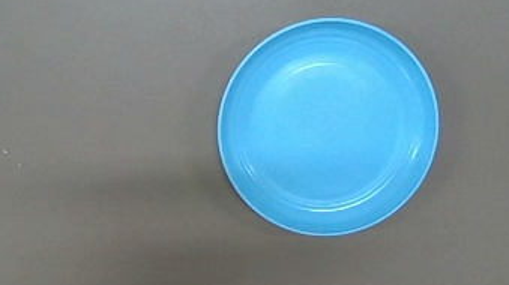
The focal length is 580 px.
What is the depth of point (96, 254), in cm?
56.7
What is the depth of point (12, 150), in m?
0.548
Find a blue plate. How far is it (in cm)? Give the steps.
Position in the image: (328, 129)
Edge pixels: (218, 126), (437, 126)
Span in the image = 437 - 218 = 219 px
Physical span ~ 19.5 cm
Depth = focal length * physical span / span in the image = 580 * 19.5 / 219 = 51.6 cm
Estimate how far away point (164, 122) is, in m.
0.542
